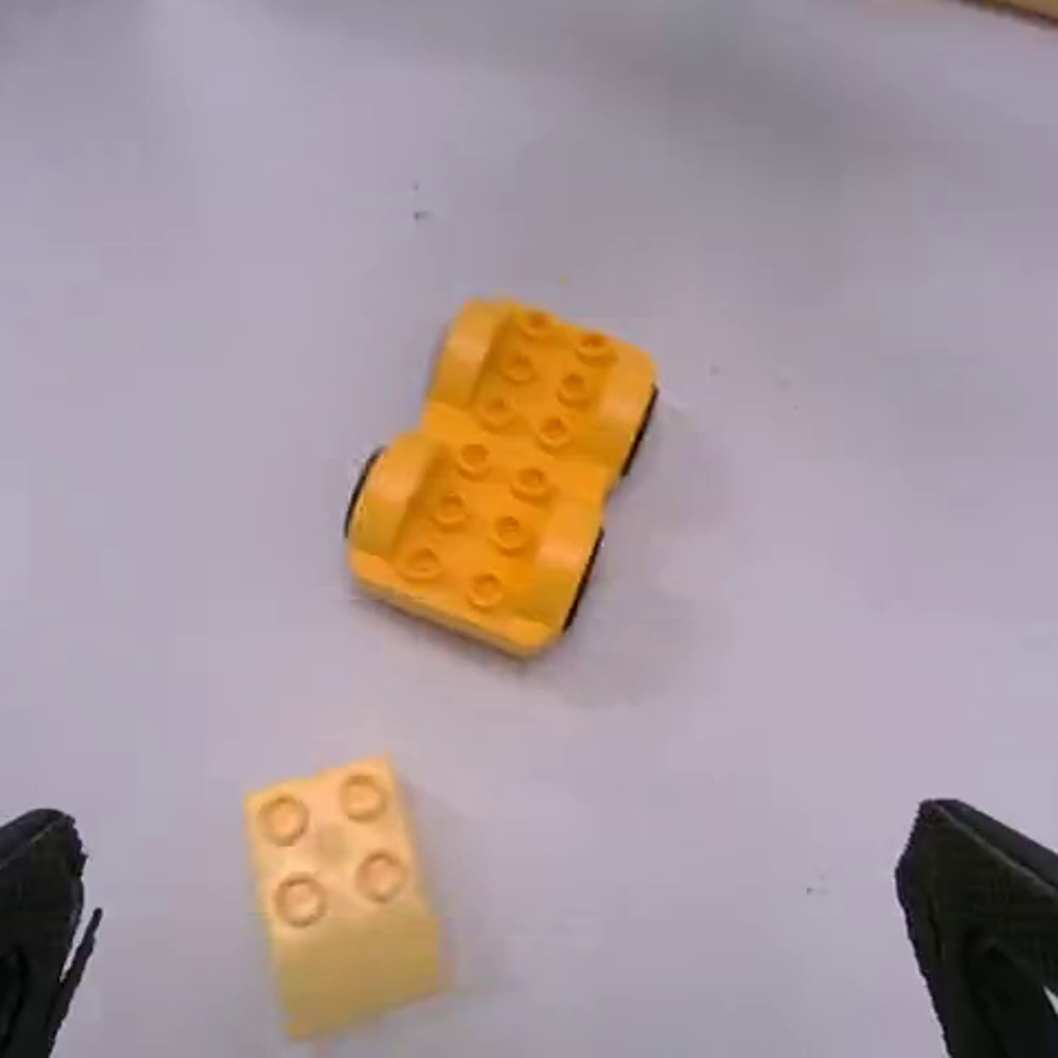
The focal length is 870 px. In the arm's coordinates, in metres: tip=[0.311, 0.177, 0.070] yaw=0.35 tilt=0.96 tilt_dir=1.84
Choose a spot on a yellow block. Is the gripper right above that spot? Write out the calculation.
Yellow block: at (353, 948)
Where the gripper would land: (448, 927)
Error right in the image ≈ -0.018 m
Error up in the image ≈ -0.004 m
Image right, in the arm's axes = (cos(yaw), sin(yaw)) = (cos(0.35), sin(0.35)) = (0.939, 0.343)
Image up, in the arm's axes = (-sin(yaw), cos(yaw)) = (-0.343, 0.939)
Move = error right * image right + error up * image up = -0.018 * (0.939, 0.343) + (-0.004) * (-0.343, 0.939) = (-0.016, -0.010) m
Target = tip + move = (0.311, 0.177) + (-0.016, -0.010) = (0.295, 0.167) m
Distance to move = sqrt((-0.016)^2 + (-0.010)^2) = 0.019 m
Lined up (within 0.02 m)? 0.019 < 0.02, so yes
